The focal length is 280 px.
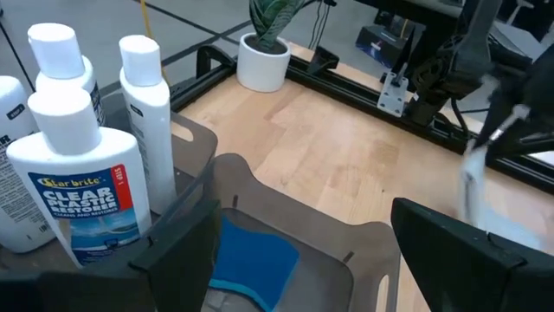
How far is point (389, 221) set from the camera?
1.235 ft

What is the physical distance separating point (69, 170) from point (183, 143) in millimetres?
172

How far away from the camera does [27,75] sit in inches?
64.46

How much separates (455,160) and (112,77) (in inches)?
78.80

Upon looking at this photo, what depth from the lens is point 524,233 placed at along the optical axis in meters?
0.41

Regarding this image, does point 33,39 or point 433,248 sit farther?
point 33,39

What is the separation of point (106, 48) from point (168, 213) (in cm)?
231.0

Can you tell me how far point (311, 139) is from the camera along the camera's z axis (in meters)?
0.46

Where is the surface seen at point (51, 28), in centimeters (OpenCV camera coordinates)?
(-15.5, -8.9, 18.9)

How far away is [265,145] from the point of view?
0.43m

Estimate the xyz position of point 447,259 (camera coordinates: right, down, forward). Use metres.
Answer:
(0.046, 0.027, 0.076)

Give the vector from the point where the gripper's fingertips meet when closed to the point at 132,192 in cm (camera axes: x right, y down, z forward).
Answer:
(-11.3, 0.5, 8.7)

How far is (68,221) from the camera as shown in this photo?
7.45 inches

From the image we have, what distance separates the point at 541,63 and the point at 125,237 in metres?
0.44

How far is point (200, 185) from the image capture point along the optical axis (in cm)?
26.9

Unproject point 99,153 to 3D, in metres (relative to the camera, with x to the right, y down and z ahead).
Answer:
(-0.105, -0.003, 0.164)

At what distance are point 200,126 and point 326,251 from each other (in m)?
0.20

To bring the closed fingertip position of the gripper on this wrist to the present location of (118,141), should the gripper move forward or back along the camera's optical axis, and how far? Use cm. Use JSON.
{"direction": "forward", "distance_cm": 6.2}

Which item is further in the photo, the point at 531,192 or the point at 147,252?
the point at 531,192

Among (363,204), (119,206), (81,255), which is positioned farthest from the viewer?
(363,204)

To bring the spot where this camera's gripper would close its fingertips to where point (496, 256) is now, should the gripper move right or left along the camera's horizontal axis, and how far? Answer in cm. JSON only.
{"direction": "right", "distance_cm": 3.8}

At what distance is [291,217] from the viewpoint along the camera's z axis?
0.31m

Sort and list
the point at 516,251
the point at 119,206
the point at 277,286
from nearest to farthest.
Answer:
the point at 516,251
the point at 119,206
the point at 277,286

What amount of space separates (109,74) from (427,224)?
218.8 centimetres

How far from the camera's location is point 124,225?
0.701 ft

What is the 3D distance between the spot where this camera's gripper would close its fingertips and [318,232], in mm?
209
